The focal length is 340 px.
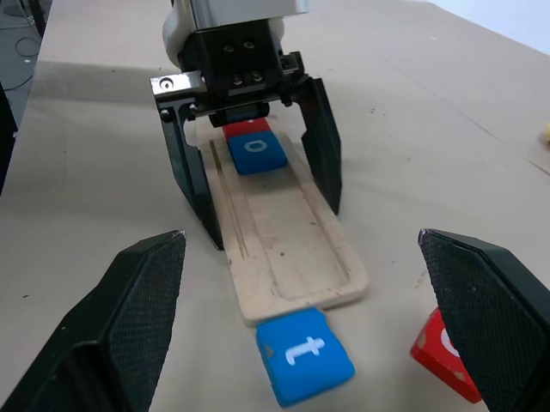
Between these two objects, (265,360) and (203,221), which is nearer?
(265,360)

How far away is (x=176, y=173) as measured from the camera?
0.570ft

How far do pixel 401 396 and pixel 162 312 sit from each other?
0.334 feet

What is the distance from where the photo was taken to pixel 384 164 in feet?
0.822

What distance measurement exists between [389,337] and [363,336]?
0.012 m

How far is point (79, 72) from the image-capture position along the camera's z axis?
31.1 cm

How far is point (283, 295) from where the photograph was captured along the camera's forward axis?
0.157 meters

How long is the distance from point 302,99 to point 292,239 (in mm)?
85

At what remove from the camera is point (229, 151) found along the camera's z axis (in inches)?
9.22

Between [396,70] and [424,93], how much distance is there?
0.060 metres

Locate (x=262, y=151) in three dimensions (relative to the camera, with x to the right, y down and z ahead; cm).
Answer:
(-0.5, -3.6, 22.6)

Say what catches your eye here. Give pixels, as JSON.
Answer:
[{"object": "red block", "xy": [235, 128]}]

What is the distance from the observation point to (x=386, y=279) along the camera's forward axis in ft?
0.567

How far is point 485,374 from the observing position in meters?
0.072

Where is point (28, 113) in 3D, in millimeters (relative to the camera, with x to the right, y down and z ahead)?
(-183, -70, 254)

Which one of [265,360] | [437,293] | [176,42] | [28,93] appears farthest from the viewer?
[28,93]

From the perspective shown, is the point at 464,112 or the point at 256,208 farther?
the point at 464,112

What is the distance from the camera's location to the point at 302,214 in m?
0.197
